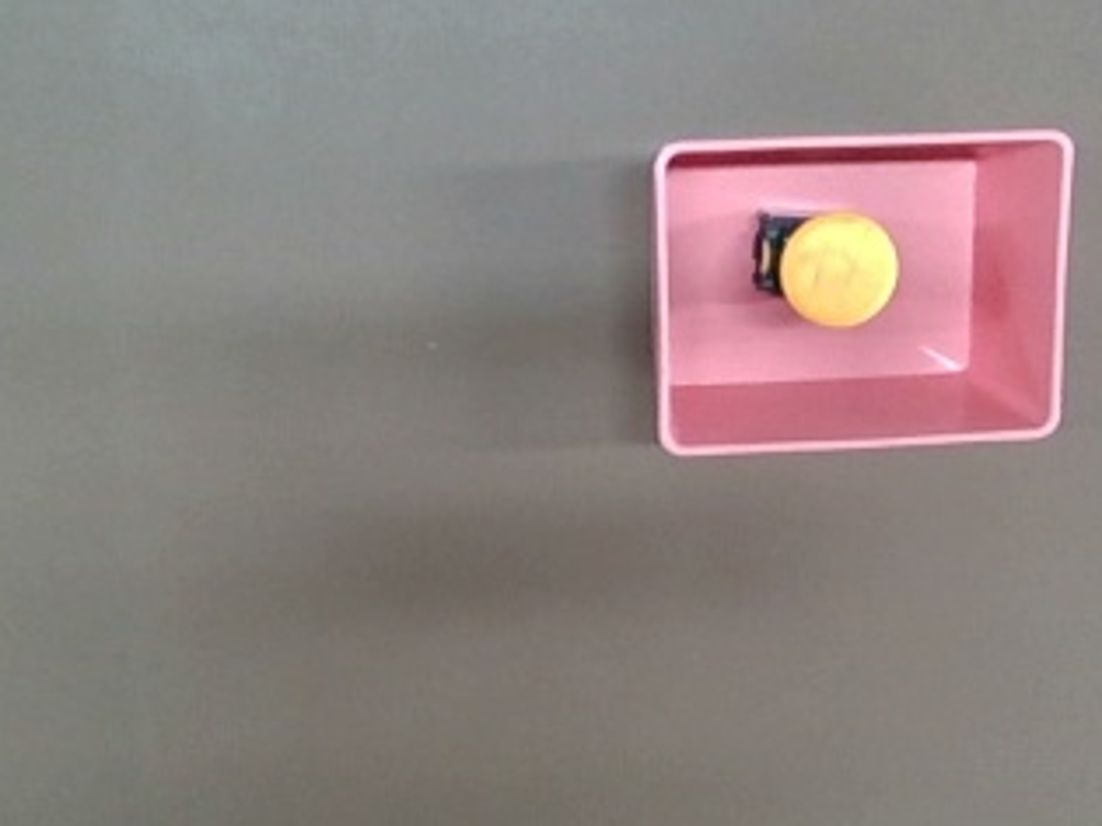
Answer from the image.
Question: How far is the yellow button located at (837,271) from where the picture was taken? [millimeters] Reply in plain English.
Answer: The yellow button located at (837,271) sits about 453 mm away.

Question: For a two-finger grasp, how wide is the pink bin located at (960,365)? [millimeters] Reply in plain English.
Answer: Something like 150 mm.

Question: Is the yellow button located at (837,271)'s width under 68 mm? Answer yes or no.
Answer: Yes

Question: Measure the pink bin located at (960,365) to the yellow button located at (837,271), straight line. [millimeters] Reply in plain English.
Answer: It's about 120 mm.

